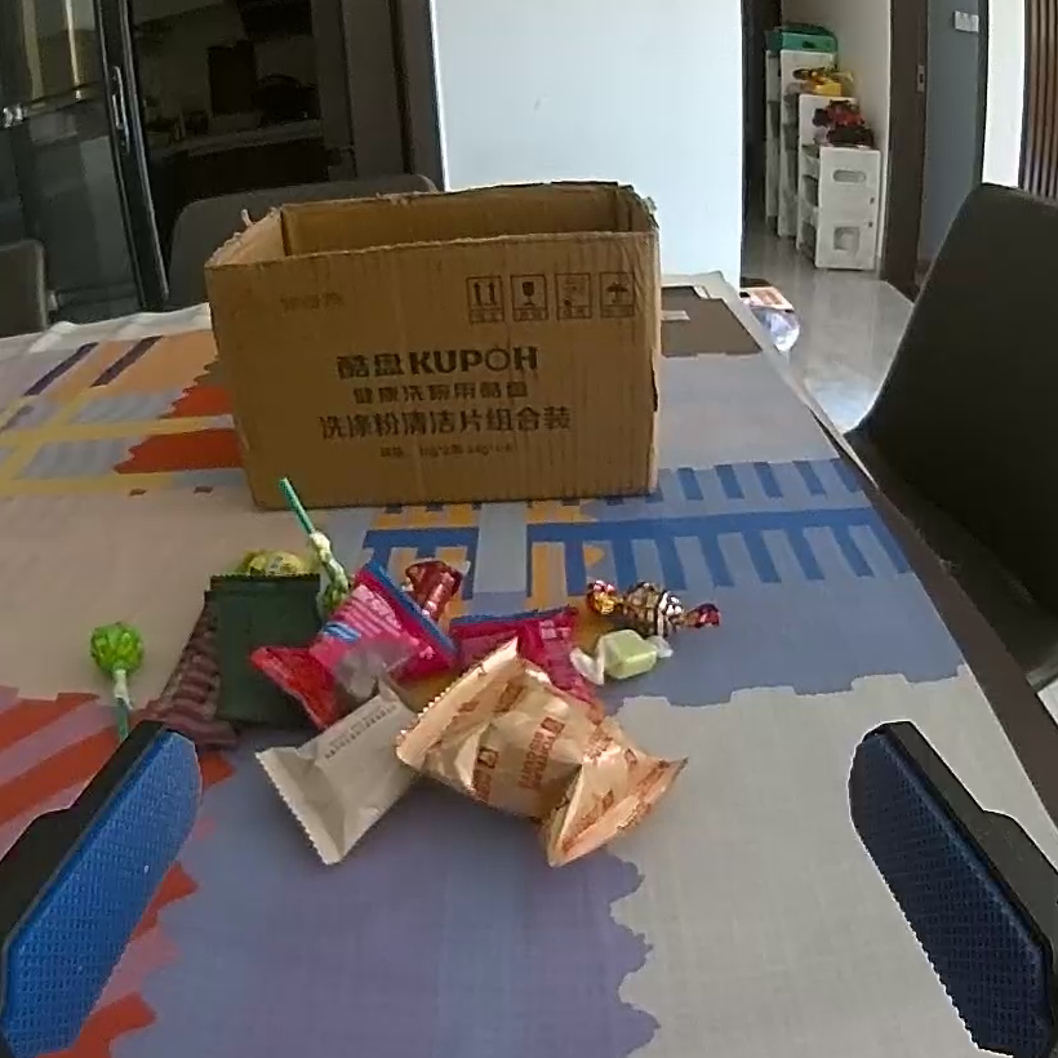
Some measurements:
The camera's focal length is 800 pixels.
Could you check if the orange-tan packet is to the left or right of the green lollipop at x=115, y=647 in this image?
Right.

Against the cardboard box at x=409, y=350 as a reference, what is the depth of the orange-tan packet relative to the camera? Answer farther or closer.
Closer.

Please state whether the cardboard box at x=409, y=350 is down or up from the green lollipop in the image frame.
Up.

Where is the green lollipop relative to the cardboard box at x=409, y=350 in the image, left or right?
Left.

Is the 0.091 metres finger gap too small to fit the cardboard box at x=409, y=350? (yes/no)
Yes.

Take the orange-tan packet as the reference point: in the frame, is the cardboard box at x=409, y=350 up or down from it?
Up.

